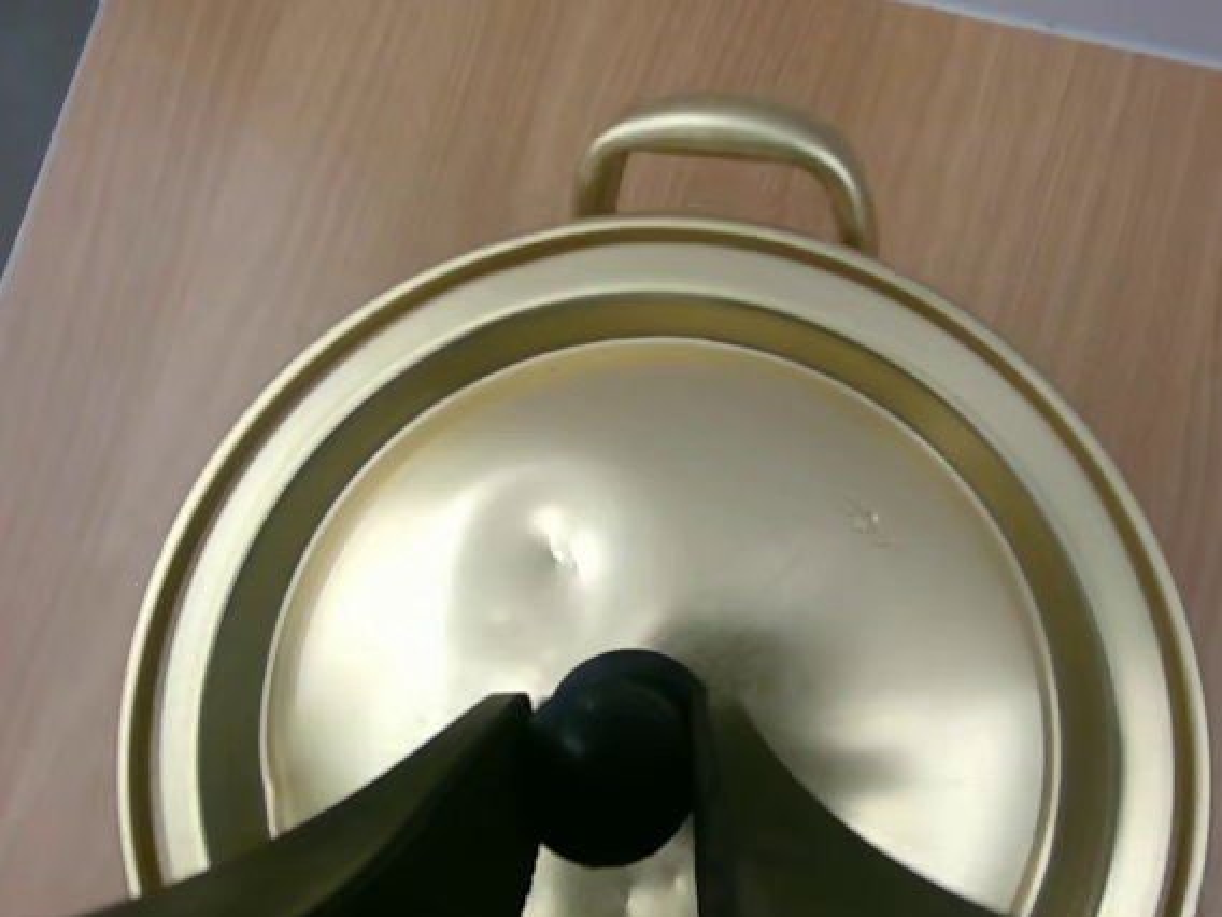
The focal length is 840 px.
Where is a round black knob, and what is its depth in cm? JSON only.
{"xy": [614, 758], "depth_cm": 11.5}
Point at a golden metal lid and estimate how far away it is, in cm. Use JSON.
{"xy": [861, 539], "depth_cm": 14.0}
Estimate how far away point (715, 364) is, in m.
0.14
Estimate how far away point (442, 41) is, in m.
0.24
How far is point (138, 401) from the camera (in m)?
0.24
